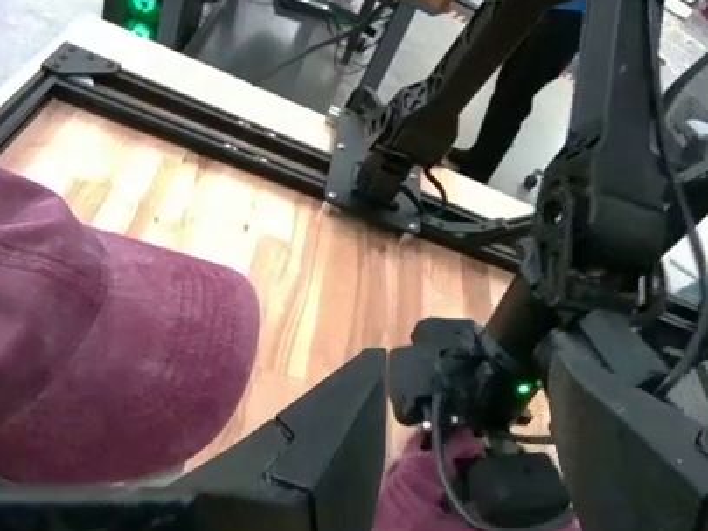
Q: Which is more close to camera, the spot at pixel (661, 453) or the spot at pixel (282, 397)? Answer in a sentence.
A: It looks like the spot at pixel (661, 453) is nearer.
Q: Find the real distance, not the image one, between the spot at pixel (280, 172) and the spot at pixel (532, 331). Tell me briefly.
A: 430 millimeters
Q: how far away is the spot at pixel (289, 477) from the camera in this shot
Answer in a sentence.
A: Its depth is about 61 millimeters.
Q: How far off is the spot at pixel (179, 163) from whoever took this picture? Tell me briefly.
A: About 663 millimeters from the camera.
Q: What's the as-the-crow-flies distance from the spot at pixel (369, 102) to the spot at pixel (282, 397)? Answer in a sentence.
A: The distance is about 486 millimeters.
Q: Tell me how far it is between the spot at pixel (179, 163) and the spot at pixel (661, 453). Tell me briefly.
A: Approximately 657 millimeters.
